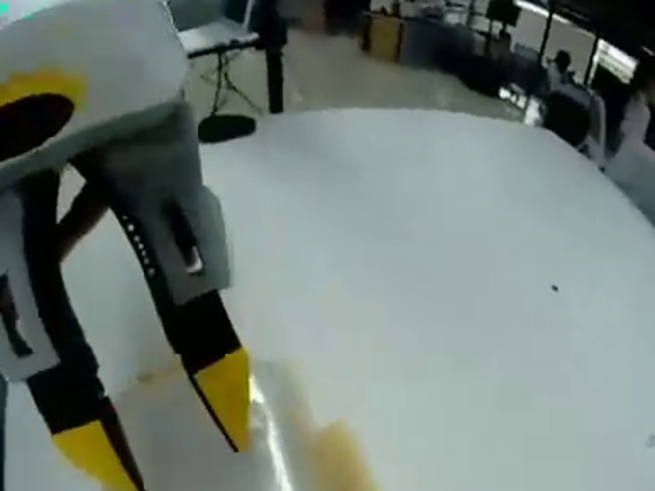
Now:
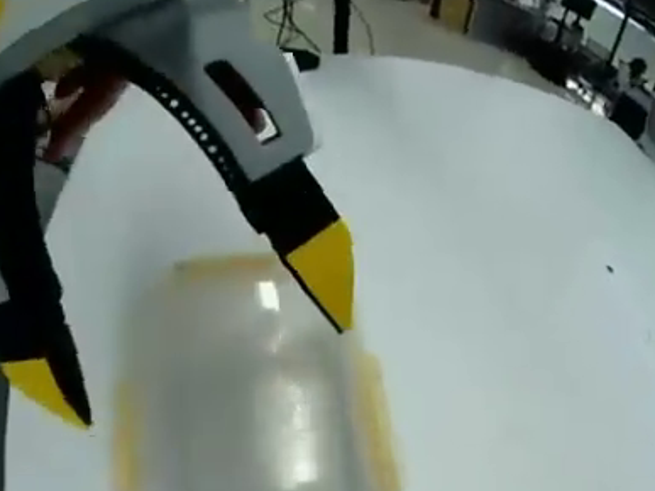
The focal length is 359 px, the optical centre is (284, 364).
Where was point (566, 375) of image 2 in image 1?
[522, 397]
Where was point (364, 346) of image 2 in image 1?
[326, 408]
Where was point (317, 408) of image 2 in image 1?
[291, 472]
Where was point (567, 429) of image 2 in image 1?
[531, 446]
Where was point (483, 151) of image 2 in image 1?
[420, 192]
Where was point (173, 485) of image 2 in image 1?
out of view
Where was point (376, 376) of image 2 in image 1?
[341, 435]
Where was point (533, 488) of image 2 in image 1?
out of view
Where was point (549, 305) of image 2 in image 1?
[498, 334]
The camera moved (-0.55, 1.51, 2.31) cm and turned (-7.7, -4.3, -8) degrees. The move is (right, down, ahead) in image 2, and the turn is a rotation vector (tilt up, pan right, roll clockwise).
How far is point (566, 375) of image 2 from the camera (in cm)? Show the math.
Match in image 1: (522, 397)
Lens distortion: too large to triangulate
Depth by eye ≈ 22.1 cm
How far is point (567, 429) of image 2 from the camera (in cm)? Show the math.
Match in image 1: (531, 446)
Lens distortion: too large to triangulate
Depth by eye ≈ 20.6 cm
